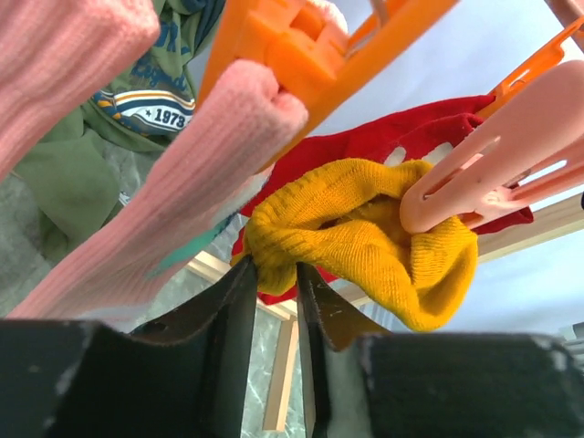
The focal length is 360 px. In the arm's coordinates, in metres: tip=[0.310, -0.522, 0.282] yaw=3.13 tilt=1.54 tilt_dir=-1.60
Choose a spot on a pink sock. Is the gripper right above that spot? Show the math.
Pink sock: at (246, 120)
Where the gripper would land: (276, 263)
Gap right in the picture ≈ -0.059 m
Gap up in the picture ≈ -0.025 m (as if seen from straight overhead; perspective puts the point's pixel above the landing spot)
Picture right, in the arm's axes = (cos(yaw), sin(yaw)) = (cos(3.13), sin(3.13)) = (-1.000, 0.012)
Picture up, in the arm's axes = (-sin(yaw), cos(yaw)) = (-0.012, -1.000)
Move = gap right × picture right + gap up × picture up = -0.059 × (-1.000, 0.012) + (-0.025) × (-0.012, -1.000) = (0.059, 0.024) m
Target = tip + move = (0.310, -0.522) + (0.059, 0.024) = (0.369, -0.498) m
Distance to move = √(0.059² + 0.024²) = 0.064 m
Lined up (within 0.02 m)? 0.064 ≥ 0.02, so no
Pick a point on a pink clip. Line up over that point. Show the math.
Pink clip: at (444, 195)
Where the gripper would land: (276, 263)
Gap right in the picture ≈ 0.018 m
Gap up in the picture ≈ 0.003 m
Picture right, in the arm's axes = (cos(yaw), sin(yaw)) = (cos(3.13), sin(3.13)) = (-1.000, 0.012)
Picture up, in the arm's axes = (-sin(yaw), cos(yaw)) = (-0.012, -1.000)
Move = gap right × picture right + gap up × picture up = 0.018 × (-1.000, 0.012) + 0.003 × (-0.012, -1.000) = (-0.018, -0.003) m
Target = tip + move = (0.310, -0.522) + (-0.018, -0.003) = (0.292, -0.525) m
Distance to move = √((-0.018)² + (-0.003)²) = 0.018 m
Lined up already (within 0.02 m)? 0.018 < 0.02, so yes
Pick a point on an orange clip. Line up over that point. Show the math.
Orange clip: at (323, 64)
Where the gripper would land: (276, 263)
Gap right in the picture ≈ -0.052 m (as if seen from straight overhead; perspective puts the point's pixel right of the landing spot)
Gap up in the picture ≈ -0.015 m (as if seen from straight overhead; perspective puts the point's pixel above the landing spot)
Picture right, in the arm's axes = (cos(yaw), sin(yaw)) = (cos(3.13), sin(3.13)) = (-1.000, 0.012)
Picture up, in the arm's axes = (-sin(yaw), cos(yaw)) = (-0.012, -1.000)
Move = gap right × picture right + gap up × picture up = -0.052 × (-1.000, 0.012) + (-0.015) × (-0.012, -1.000) = (0.052, 0.014) m
Target = tip + move = (0.310, -0.522) + (0.052, 0.014) = (0.362, -0.508) m
Distance to move = √(0.052² + 0.014²) = 0.054 m
Lined up already (within 0.02 m)? 0.054 ≥ 0.02, so no
